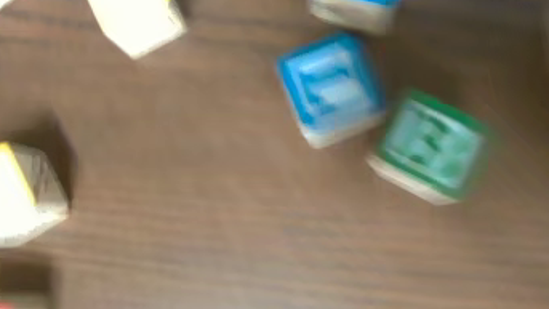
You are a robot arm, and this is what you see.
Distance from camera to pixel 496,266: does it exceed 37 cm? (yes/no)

No

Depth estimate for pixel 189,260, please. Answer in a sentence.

The distance from the camera to pixel 189,260 is 22.5 cm.

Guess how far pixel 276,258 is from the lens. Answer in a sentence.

Pixel 276,258 lies at roughly 22.1 cm from the camera.

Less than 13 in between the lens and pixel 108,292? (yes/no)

Yes

